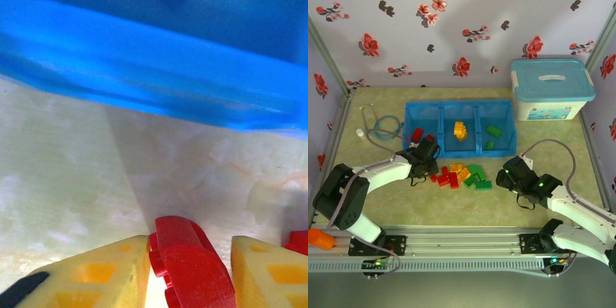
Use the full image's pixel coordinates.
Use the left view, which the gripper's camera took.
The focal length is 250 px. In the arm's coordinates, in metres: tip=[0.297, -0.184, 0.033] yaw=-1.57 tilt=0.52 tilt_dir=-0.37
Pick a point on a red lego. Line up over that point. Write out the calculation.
Red lego: at (189, 273)
Going straight down, the gripper lands at: (190, 232)
Gap right in the picture ≈ -0.002 m
Gap up in the picture ≈ -0.010 m
Picture right, in the arm's axes = (cos(yaw), sin(yaw)) = (cos(-1.57), sin(-1.57)) = (0.001, -1.000)
Picture up, in the arm's axes = (-sin(yaw), cos(yaw)) = (1.000, 0.001)
Move = gap right * picture right + gap up * picture up = -0.002 * (0.001, -1.000) + (-0.010) * (1.000, 0.001) = (-0.010, 0.002) m
Target = tip + move = (0.297, -0.184) + (-0.010, 0.002) = (0.287, -0.182) m
Distance to move = sqrt((-0.010)^2 + 0.002^2) = 0.010 m
Lined up before moving (within 0.02 m)? 0.010 < 0.02, so yes
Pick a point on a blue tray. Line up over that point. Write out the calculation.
Blue tray: at (174, 90)
Going straight down, the gripper lands at: (190, 232)
Gap right in the picture ≈ -0.011 m
Gap up in the picture ≈ 0.046 m
Picture right, in the arm's axes = (cos(yaw), sin(yaw)) = (cos(-1.57), sin(-1.57)) = (0.001, -1.000)
Picture up, in the arm's axes = (-sin(yaw), cos(yaw)) = (1.000, 0.001)
Move = gap right * picture right + gap up * picture up = -0.011 * (0.001, -1.000) + 0.046 * (1.000, 0.001) = (0.046, 0.011) m
Target = tip + move = (0.297, -0.184) + (0.046, 0.011) = (0.343, -0.173) m
Distance to move = sqrt(0.046^2 + 0.011^2) = 0.047 m
Lined up before moving (within 0.02 m)? 0.047 >= 0.02, so no
